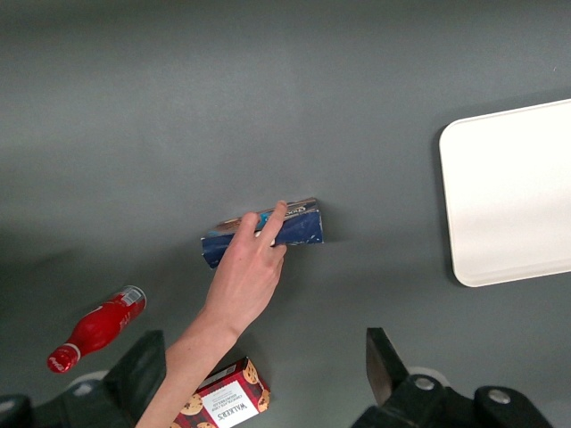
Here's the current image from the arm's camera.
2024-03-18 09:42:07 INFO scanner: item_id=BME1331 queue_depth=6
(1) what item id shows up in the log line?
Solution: the item id is BME1331.
(2) What's the depth of the red bottle at <95, 330> in this frame? Roughly is fine.
Solution: The range from the camera to the red bottle at <95, 330> is 44 centimeters.
(3) What is the distance between the red bottle at <95, 330> and point <279, 84>, measured point to point? Roughly is fine.
Solution: In the real scene, the red bottle at <95, 330> and point <279, 84> are separated by 41 centimeters, point to point.
(4) Estimate the distance between the camera and point <279, 84>. Roughly is fine.
Solution: Point <279, 84> has a depth from the camera of 50 centimeters.
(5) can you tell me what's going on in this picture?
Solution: a hand is reaching onto a grey surface to hold a dark blue package, with a red bottle, a red box with cookies pictured on it and a white tray-like object nearby.
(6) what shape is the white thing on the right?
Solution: a rectangle with rounded corners
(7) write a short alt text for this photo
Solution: a hand holding a blue package on a grey surface, with dark gripper parts along the bottom edge.
